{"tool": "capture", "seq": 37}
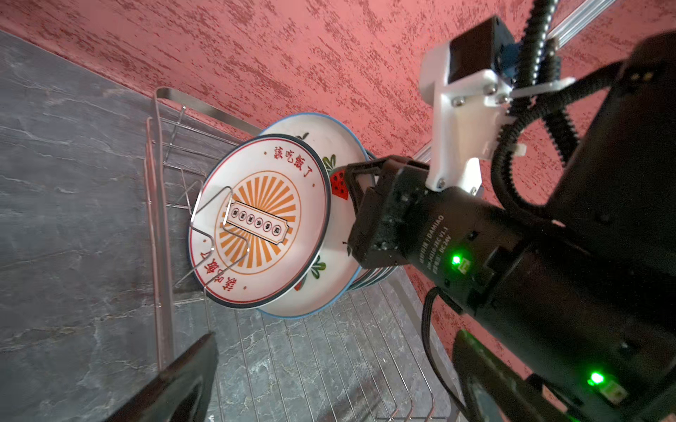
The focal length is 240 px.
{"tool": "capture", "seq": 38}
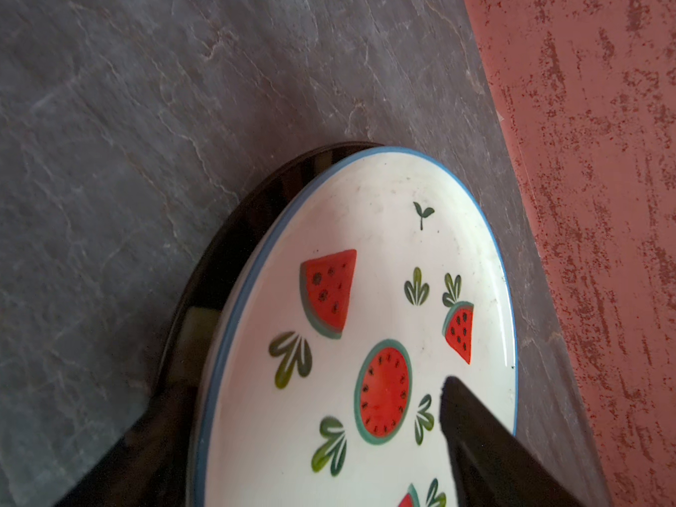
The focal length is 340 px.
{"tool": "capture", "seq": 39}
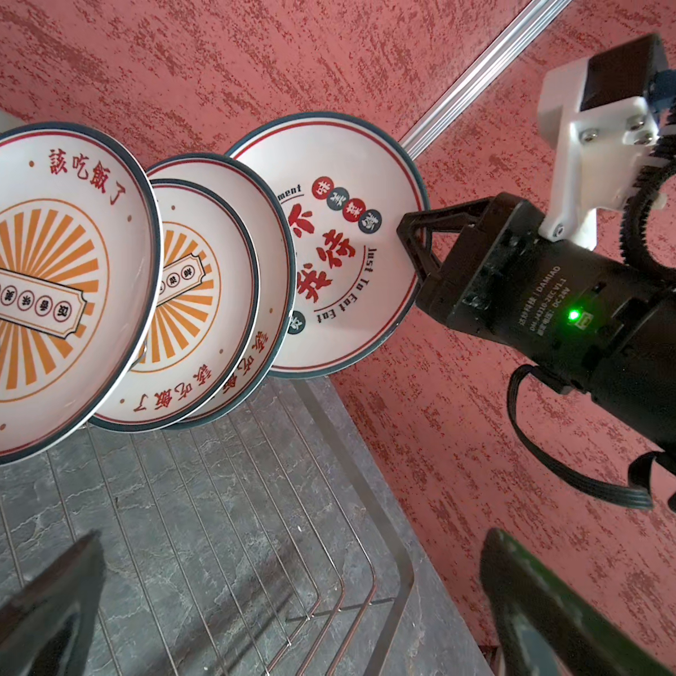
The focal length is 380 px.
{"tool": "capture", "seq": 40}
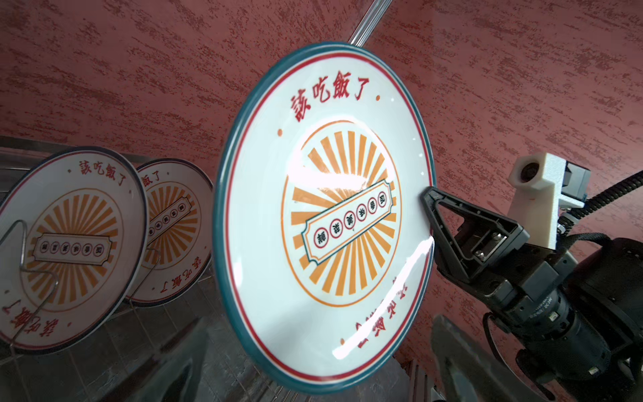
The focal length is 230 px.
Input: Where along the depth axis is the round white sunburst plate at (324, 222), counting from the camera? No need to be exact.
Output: around 15 cm
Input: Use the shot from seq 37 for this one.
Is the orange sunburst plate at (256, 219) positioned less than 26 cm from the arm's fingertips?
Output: yes
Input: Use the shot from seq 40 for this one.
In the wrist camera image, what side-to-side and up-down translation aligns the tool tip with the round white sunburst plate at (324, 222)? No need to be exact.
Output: right: 0 cm and up: 1 cm
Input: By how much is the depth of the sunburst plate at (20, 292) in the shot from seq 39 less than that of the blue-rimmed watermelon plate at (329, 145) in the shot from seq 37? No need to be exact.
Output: 5 cm
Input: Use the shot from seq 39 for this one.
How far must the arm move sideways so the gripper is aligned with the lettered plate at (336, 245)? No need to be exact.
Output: right: 4 cm
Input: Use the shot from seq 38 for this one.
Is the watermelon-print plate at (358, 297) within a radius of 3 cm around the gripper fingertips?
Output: no
